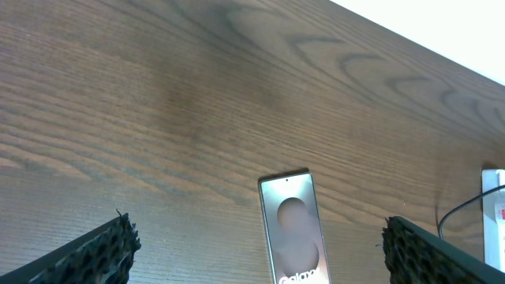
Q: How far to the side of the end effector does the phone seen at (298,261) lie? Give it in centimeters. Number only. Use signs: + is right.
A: +5.8
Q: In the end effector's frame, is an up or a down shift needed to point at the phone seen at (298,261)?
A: down
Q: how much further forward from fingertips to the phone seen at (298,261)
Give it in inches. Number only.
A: 6.4
